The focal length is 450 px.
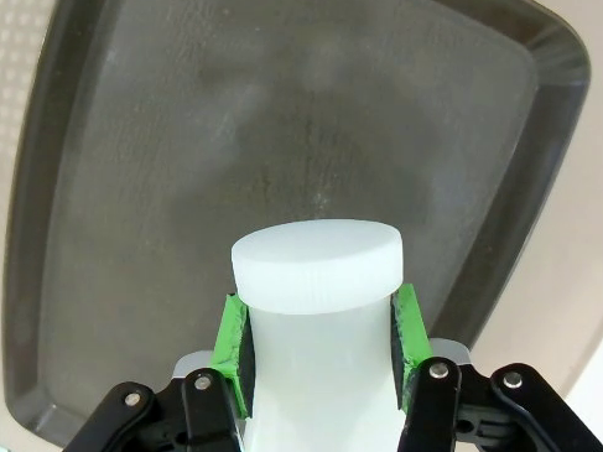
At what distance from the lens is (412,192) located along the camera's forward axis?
24.7 centimetres

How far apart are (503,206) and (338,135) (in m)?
0.105

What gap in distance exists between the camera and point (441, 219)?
0.252m

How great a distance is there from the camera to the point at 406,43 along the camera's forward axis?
0.732 feet

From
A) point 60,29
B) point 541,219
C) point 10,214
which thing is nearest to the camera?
point 60,29

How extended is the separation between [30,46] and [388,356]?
25.8 cm

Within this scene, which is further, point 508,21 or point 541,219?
point 541,219

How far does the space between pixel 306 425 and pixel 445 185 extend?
0.163 m

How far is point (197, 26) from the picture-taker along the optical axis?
22.1 cm

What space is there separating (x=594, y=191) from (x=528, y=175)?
63 millimetres

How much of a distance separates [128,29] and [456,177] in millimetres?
203

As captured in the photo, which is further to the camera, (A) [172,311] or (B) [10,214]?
(A) [172,311]

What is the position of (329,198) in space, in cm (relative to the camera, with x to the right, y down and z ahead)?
(1.6, -1.5, 24.9)

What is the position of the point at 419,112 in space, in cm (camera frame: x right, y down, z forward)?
(6.4, -6.2, 23.4)

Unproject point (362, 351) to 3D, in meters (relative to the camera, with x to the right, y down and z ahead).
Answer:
(0.018, 0.037, 0.128)

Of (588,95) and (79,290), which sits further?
(79,290)

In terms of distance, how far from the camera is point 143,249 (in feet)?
0.851

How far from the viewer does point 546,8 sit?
216mm

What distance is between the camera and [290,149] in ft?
0.791

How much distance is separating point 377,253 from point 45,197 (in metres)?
0.212

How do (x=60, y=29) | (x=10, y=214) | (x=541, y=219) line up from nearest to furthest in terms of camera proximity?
1. (x=60, y=29)
2. (x=10, y=214)
3. (x=541, y=219)

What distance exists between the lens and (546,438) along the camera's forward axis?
76 millimetres

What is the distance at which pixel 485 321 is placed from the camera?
0.249 m
